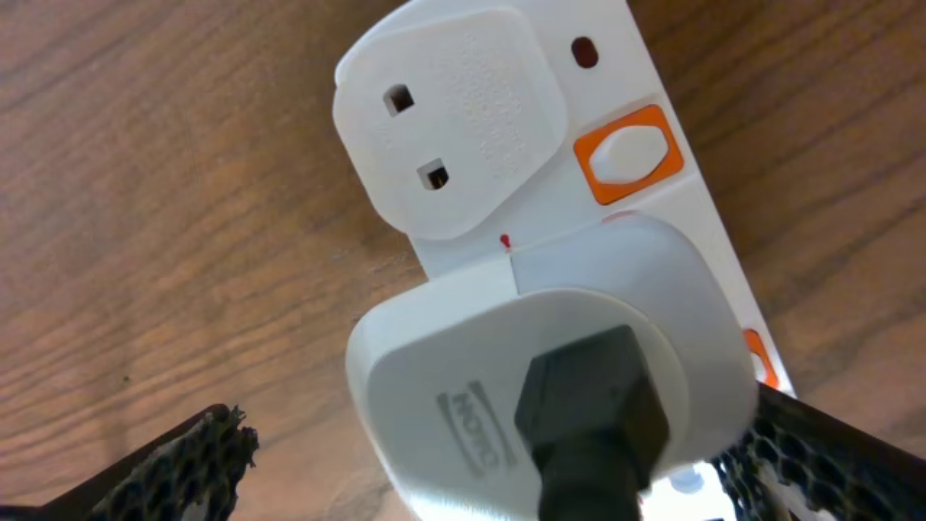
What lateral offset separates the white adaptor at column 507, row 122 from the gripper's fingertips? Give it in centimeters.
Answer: From here, 1 cm right.
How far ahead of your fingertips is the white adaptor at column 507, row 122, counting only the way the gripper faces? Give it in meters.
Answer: Around 0.03 m forward.
